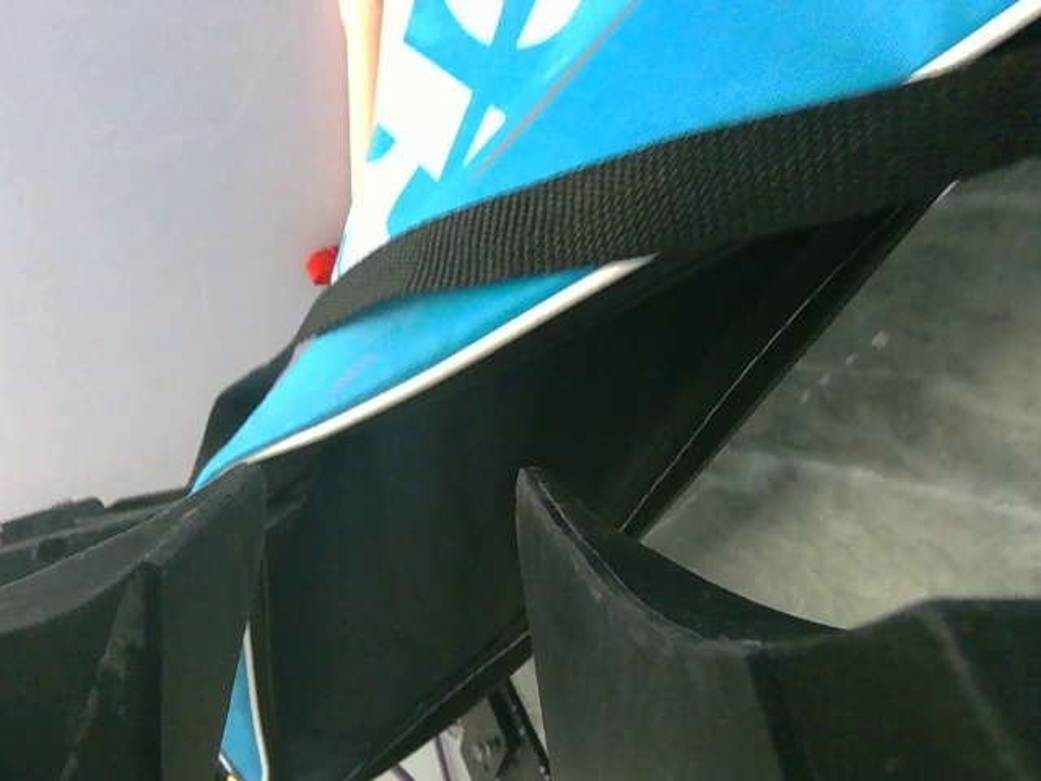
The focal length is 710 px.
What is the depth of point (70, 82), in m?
0.479
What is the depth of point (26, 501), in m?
0.689
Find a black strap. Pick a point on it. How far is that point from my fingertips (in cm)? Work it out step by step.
Where the fingertips would meet: at (388, 476), depth ≈ 14.9 cm
Black strap: at (831, 161), depth ≈ 9.7 cm
Forward = object depth − fingertip depth = 9.7 − 14.9 = -5.2 cm
Right of the fingertips ≈ 6.3 cm
Down from the fingertips ≈ -5.0 cm
Total distance = √(forward² + right² + down²) = √((-5.2)² + 6.3² + (-5.0)²) = 9.6 cm
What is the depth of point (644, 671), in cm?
6.5
